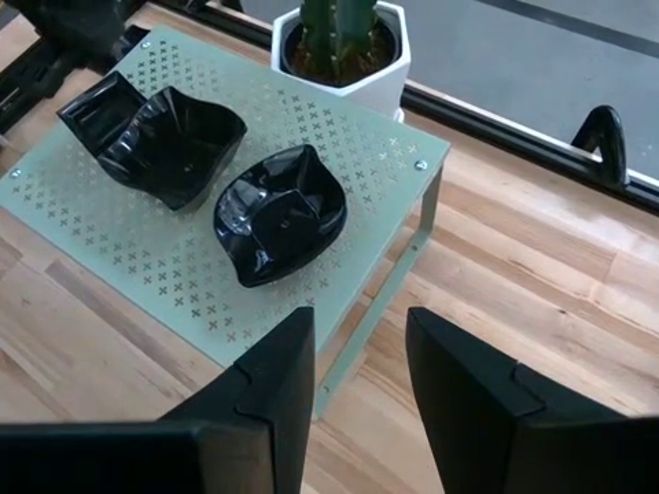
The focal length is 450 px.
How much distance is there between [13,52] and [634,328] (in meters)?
0.90

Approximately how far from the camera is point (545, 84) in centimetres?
161.0

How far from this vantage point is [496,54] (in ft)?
5.56

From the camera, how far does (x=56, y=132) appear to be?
39.4 cm

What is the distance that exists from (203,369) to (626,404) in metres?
0.39

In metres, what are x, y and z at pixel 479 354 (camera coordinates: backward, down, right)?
(-0.078, 0.019, 0.026)

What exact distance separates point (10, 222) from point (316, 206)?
0.46 m

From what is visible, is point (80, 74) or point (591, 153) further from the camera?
point (80, 74)

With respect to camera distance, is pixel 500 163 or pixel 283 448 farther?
pixel 500 163

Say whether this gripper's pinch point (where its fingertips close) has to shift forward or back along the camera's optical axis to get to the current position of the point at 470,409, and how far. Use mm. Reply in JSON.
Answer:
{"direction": "back", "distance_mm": 39}

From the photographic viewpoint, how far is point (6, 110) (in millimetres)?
603

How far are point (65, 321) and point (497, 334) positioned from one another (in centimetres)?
45.4

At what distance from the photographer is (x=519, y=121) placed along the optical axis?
1549mm

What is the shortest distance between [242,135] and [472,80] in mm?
1551

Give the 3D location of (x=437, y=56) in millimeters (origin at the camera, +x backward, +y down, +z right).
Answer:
(-1723, -737, 417)

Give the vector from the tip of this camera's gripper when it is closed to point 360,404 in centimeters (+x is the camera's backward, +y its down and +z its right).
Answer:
(-30.4, 12.8, 1.9)

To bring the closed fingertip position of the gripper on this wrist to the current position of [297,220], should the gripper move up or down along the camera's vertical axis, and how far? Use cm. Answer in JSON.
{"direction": "up", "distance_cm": 3.6}

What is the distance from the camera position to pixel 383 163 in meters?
0.34

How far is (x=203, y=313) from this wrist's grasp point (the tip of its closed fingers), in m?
0.22

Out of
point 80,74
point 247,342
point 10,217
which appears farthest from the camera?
point 80,74

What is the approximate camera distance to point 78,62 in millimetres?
533

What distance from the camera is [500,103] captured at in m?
1.60

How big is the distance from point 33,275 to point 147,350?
18.1 cm

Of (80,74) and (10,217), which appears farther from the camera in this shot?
(80,74)

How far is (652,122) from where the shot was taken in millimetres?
1492

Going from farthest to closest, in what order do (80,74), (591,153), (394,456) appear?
(80,74), (591,153), (394,456)

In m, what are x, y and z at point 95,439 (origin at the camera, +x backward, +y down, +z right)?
(-0.034, 0.015, -0.018)
